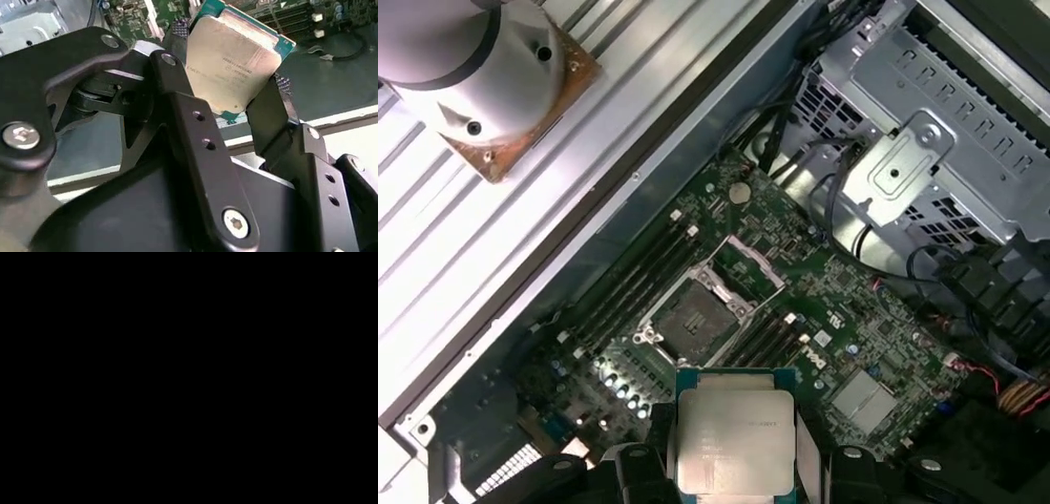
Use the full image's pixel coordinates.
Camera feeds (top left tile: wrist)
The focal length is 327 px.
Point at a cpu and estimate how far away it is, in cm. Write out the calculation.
Pixel: (236, 49)
Opposite edges: (187, 38), (265, 83)
Span in pixels = √((265 − 187)² + (83 − 38)²) = 90 px
Actual span ≈ 4.1 cm
Distance = focal length × actual span / span in pixels = 327 × 4.1 / 90 = 14.9 cm
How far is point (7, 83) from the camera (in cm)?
7.2
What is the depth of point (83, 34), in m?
0.101
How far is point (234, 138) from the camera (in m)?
0.279
